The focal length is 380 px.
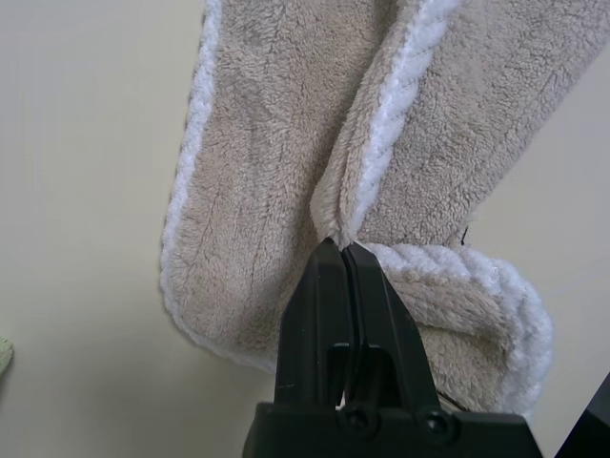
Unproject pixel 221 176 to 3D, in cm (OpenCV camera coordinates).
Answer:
(-3.4, -2.2, 15.3)

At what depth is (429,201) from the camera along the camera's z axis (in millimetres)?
139

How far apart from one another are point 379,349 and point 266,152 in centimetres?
9.7

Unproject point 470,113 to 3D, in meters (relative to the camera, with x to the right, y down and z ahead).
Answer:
(0.065, -0.047, 0.147)

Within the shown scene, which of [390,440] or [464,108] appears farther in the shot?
[464,108]

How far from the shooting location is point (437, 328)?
0.428 ft

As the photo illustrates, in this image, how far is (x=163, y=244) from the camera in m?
0.152

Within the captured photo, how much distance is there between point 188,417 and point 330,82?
0.149m

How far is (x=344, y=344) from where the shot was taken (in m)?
0.079

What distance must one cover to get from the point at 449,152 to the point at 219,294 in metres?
0.108

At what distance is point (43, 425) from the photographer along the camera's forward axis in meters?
0.161

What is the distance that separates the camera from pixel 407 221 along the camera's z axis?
138mm

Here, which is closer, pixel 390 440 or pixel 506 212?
pixel 390 440

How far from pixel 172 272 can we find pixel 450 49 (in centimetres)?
14.2

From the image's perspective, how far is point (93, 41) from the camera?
0.133 meters

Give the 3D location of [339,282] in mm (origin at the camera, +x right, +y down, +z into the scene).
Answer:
(9, 13, 98)

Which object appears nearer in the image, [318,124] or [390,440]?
[390,440]

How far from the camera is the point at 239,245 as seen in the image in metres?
0.154

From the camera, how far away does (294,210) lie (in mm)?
149

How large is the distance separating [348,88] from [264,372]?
12.1 centimetres
